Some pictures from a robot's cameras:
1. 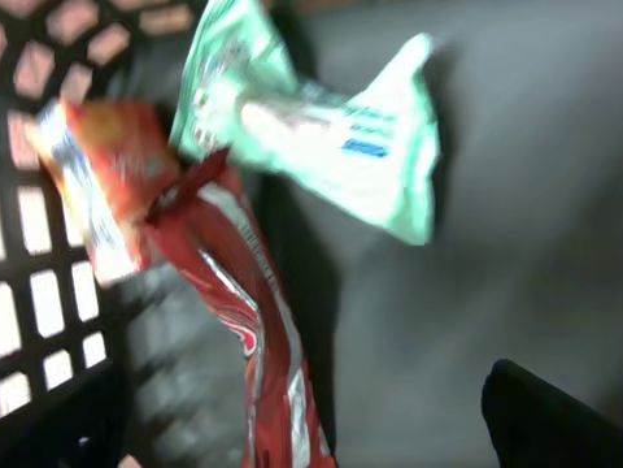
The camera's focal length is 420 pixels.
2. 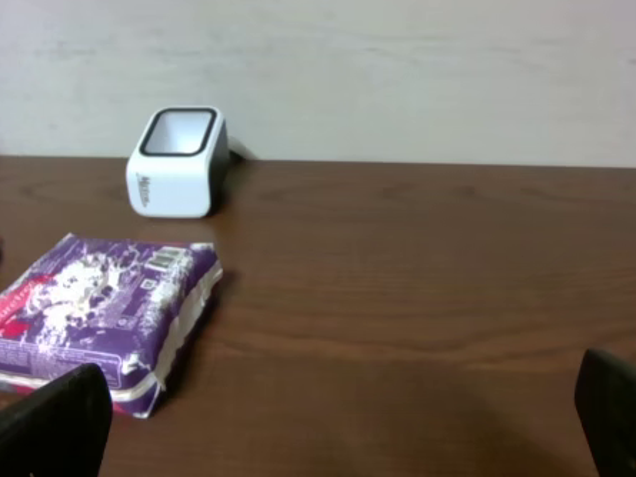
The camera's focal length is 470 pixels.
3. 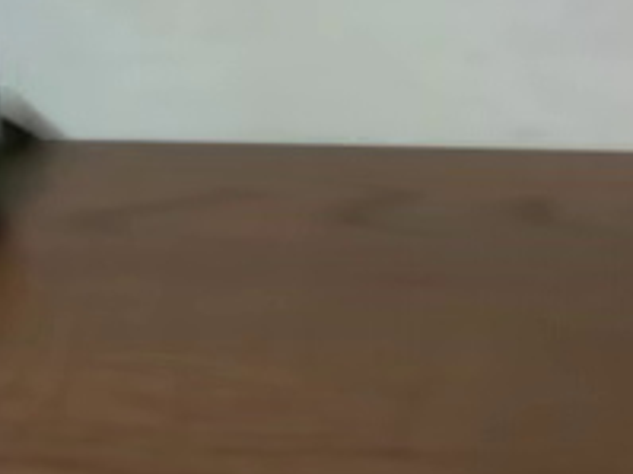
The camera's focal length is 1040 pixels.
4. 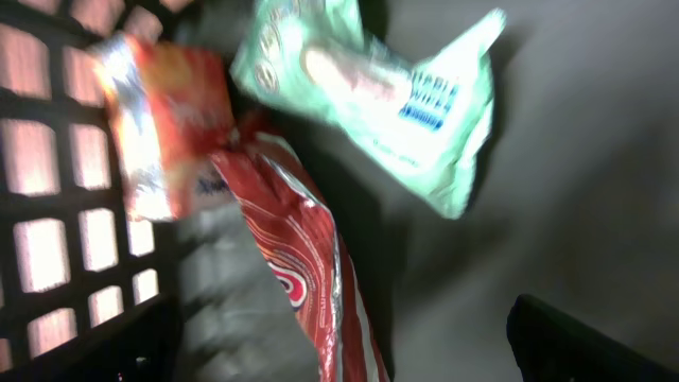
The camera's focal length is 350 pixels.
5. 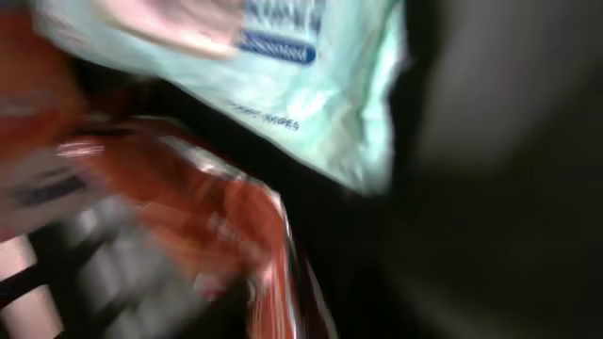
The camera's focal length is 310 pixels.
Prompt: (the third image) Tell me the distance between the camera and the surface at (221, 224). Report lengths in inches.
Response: 20.6 inches or so.

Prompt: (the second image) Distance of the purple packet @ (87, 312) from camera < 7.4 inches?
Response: no

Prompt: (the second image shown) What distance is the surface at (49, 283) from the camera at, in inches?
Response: The surface at (49, 283) sits about 12.2 inches away.

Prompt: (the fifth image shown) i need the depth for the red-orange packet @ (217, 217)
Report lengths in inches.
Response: That's 4.1 inches.

